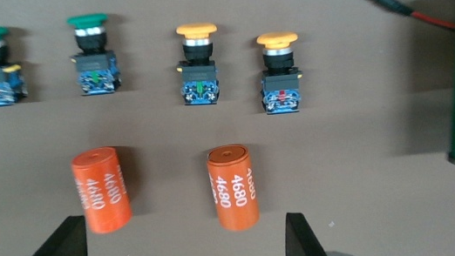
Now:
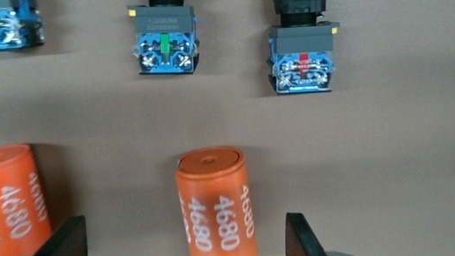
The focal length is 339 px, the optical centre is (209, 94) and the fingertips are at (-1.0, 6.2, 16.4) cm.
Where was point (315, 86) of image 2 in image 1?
[289, 109]
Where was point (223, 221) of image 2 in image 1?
[237, 189]
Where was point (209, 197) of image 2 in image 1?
[228, 175]
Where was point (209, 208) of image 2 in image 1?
[228, 182]
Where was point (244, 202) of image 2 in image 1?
[249, 178]
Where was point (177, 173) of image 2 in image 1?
[208, 162]
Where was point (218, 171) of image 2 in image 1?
[233, 161]
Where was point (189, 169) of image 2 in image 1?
[215, 159]
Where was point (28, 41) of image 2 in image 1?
[115, 86]
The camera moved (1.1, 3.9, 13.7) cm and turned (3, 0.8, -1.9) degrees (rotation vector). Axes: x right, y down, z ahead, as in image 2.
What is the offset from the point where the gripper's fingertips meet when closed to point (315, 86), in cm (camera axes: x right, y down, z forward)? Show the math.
In image 1: (289, 109)
Lens distortion: small
Without the rotation = (289, 109) rotated by (-3, -0.8, 1.9) degrees = (283, 129)
Parallax in y = 129 - 86 = 43 px
Pixels from centre = 129 - 94 = 35 px
Depth = (focal length * move down - pixels from centre * move ahead) / parallax = (339 * 3.9 - 35 * 13.7) / 43 = (1322.1 - 479.5) / 43 = 842.6 / 43 = 19.6 cm
Right of the camera = (x - centre x) * depth / focal length = (315 - 209) * 19.6 / 339 = 6.1 cm
Down from the camera = (y - centre y) * depth / focal length = (86 - 94) * 19.6 / 339 = -0.5 cm
Offset = (right, down, depth) - fingertips = (6.1, -0.5, 19.6) - (-1.0, 6.2, 16.4) = (7.1, -6.7, 3.2) cm
Is that point where the fingertips would close? no
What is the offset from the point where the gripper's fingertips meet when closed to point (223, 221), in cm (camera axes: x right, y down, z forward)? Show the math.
In image 1: (237, 189)
Lens distortion: small, but the point shifts too little to triangulate reliably
Depth: about 20.0 cm
Right of the camera = (x - centre x) * depth / focal length = (223 - 209) * 20.0 / 339 = 0.8 cm
Down from the camera = (y - centre y) * depth / focal length = (221 - 94) * 20.0 / 339 = 7.5 cm
Offset = (right, down, depth) - fingertips = (0.8, 7.5, 20.0) - (-1.0, 6.2, 16.4) = (1.8, 1.3, 3.6) cm
Is that point where the fingertips would close? no
